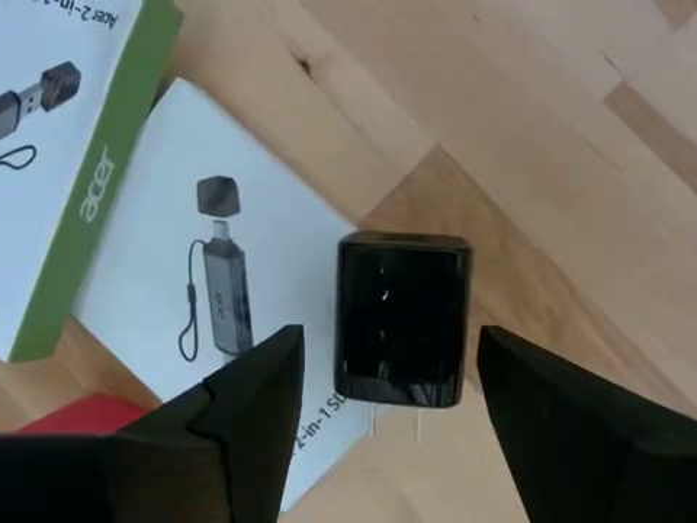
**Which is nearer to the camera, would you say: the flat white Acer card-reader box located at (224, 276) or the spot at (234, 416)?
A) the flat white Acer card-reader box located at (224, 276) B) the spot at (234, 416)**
B

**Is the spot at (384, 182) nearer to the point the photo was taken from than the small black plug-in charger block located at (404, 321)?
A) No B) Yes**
A

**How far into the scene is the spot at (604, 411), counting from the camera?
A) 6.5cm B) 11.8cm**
A

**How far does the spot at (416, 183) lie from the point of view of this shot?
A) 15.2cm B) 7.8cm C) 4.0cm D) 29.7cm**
A

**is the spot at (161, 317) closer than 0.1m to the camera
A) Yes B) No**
B

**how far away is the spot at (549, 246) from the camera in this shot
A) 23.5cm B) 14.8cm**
B

